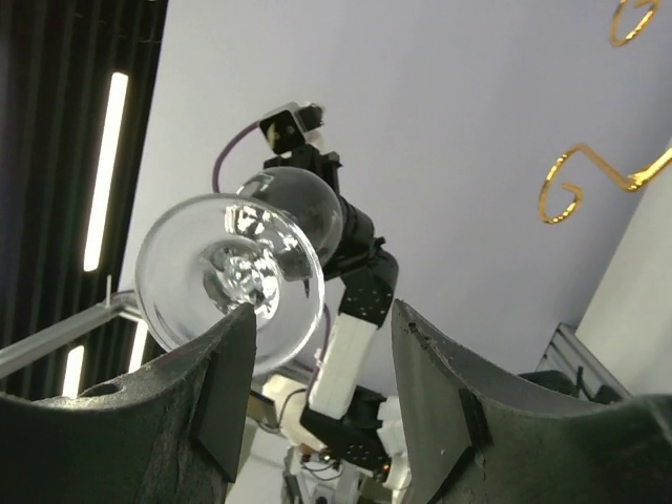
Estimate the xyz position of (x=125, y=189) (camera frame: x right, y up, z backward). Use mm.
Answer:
(-1343, 420, -2607)

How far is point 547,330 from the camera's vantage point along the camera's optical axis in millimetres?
808

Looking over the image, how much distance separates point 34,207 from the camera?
1.969m

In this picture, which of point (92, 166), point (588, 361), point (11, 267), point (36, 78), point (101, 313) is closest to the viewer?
point (588, 361)

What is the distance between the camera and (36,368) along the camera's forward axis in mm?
2336

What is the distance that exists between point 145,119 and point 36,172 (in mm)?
837

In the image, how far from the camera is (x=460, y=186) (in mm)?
772

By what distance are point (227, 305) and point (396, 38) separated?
2.164 feet

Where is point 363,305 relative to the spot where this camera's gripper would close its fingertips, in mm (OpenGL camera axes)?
(37, -40, -348)

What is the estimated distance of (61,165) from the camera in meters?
2.048

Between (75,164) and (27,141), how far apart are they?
0.307m

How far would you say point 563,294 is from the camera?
0.786m

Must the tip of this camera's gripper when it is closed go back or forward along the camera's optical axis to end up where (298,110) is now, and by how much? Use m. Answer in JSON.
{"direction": "forward", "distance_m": 0.251}

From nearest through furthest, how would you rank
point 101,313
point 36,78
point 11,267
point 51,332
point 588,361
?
point 588,361 < point 51,332 < point 101,313 < point 36,78 < point 11,267

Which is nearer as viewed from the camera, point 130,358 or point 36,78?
point 36,78

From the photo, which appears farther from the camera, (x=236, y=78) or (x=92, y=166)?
(x=92, y=166)

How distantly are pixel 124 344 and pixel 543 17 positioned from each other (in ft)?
11.183

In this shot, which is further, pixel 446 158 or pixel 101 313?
pixel 101 313

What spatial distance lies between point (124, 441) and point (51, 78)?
7.717 feet

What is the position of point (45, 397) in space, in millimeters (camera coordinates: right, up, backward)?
(-1784, -873, -2498)

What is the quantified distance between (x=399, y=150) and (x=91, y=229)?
2.250 meters

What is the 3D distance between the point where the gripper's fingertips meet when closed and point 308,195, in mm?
189

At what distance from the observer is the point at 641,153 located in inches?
27.81

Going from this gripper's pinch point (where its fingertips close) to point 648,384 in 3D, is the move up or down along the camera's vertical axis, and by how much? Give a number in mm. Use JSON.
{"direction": "down", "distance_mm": 149}

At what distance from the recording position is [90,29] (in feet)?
6.462

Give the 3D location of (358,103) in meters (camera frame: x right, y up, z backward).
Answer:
(0.042, 0.283, -0.765)

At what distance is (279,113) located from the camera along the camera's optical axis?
0.400 meters
